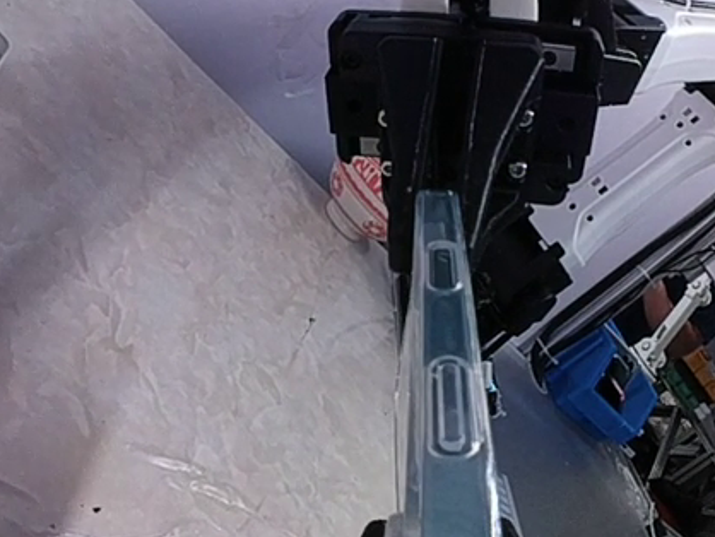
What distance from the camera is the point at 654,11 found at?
12.06 inches

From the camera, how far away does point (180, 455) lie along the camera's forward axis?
0.813 ft

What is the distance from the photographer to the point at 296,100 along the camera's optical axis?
0.673 m

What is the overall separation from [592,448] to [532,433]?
0.718 feet

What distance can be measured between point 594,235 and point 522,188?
323 millimetres

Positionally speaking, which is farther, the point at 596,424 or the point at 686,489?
the point at 686,489

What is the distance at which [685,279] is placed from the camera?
78.3 centimetres

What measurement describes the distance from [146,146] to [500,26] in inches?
11.10

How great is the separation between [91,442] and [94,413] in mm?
14

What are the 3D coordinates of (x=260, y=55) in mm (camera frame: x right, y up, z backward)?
(-112, 237, -648)

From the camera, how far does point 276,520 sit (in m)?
0.265

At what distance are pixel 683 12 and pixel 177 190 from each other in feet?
1.145

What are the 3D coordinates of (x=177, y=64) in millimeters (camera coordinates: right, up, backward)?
(-174, 190, -534)

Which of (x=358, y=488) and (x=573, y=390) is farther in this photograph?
(x=573, y=390)

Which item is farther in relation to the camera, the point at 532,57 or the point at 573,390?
the point at 573,390

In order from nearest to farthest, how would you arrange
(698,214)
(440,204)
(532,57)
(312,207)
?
(440,204) → (532,57) → (312,207) → (698,214)

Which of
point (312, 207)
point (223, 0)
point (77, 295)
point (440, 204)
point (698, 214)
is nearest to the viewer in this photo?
point (440, 204)

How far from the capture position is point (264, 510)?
0.868ft

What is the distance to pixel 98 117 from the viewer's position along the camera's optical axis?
0.367 meters

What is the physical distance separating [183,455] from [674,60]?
352 millimetres

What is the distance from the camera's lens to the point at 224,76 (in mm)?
658

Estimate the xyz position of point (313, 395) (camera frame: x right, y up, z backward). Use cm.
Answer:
(-2.7, -7.8, -36.6)

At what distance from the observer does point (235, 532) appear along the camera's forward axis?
0.789 ft
